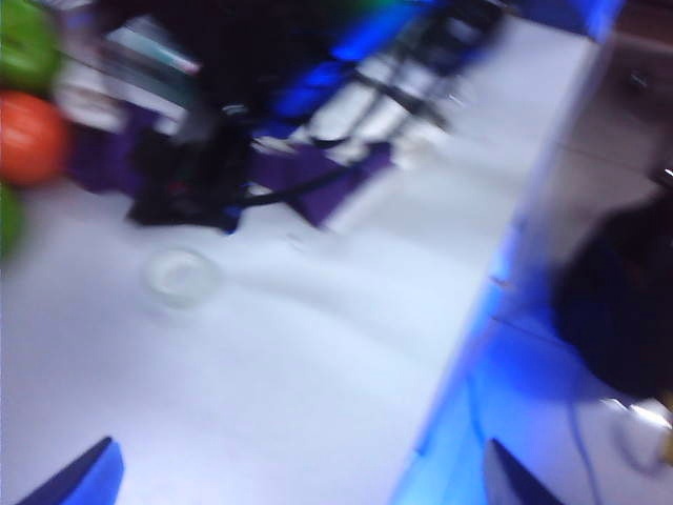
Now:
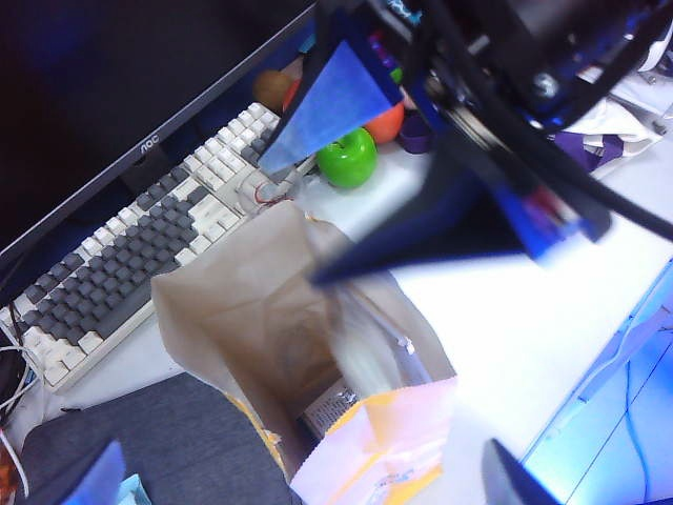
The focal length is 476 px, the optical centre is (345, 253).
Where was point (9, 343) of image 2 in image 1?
out of view
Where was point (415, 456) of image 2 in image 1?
out of view
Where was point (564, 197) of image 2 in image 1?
moved
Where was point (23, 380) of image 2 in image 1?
out of view
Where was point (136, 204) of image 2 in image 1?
out of view
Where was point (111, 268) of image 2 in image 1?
out of view
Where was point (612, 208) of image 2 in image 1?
moved
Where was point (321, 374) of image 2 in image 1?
out of view
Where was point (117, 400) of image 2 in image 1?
out of view
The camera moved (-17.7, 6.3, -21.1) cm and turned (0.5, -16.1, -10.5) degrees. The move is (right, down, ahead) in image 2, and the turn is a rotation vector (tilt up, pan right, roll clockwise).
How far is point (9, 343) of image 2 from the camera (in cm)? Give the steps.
Match in image 1: out of view, so can't triangulate
Estimated depth ≈ 57.7 cm
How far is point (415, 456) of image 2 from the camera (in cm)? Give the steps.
Match in image 1: out of view, so can't triangulate
Estimated depth ≈ 33.8 cm
